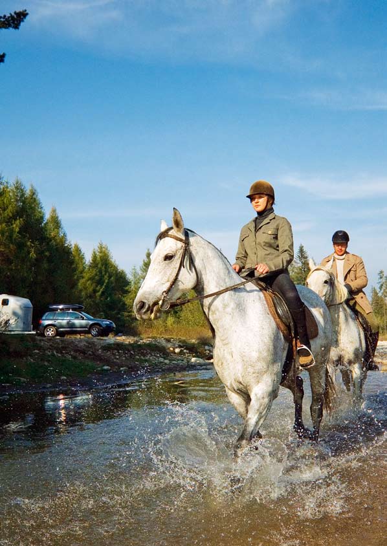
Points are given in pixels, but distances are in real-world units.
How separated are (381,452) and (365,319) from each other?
2980 millimetres

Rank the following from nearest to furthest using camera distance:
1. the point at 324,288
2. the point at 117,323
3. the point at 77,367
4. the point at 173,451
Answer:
the point at 173,451 < the point at 324,288 < the point at 77,367 < the point at 117,323

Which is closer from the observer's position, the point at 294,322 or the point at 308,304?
the point at 294,322

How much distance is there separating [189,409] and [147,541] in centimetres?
589

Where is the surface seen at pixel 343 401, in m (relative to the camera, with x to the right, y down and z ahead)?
(2.50, 2.14, 8.26)

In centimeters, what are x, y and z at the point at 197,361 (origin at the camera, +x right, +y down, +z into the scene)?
(19, 398, 2234)

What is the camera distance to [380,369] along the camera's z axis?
720 inches

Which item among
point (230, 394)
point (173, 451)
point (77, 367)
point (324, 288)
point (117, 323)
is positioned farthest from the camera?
point (117, 323)

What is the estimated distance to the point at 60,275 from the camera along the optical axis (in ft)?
128

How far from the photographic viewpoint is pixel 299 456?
5.71 m

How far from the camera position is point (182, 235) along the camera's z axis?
4984mm

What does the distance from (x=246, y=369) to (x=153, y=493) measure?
148 cm

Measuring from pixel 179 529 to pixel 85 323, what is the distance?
31.0 m

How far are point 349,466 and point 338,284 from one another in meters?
3.07

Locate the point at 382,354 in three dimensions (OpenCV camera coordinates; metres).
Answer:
(10.07, 4.34, 26.45)

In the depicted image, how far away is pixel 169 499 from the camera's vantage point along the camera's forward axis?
4535 mm

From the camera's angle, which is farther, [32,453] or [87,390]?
[87,390]

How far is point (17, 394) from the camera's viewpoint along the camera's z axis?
11781mm

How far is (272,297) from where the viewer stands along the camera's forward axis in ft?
18.0

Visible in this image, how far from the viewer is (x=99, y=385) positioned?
548 inches

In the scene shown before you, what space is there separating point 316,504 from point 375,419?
4.39m

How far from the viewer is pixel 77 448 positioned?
6.45 meters

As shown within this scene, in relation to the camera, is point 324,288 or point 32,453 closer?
point 32,453
